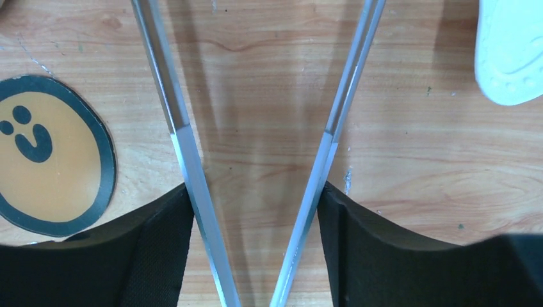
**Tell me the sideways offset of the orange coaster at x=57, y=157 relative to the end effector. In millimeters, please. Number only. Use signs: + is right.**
-111

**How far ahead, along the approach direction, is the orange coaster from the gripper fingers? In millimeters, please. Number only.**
13

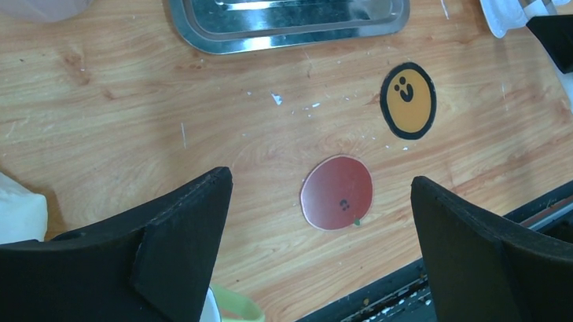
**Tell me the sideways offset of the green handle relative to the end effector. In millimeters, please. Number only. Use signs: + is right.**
-65

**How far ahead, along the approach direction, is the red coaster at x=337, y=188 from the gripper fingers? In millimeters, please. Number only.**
111

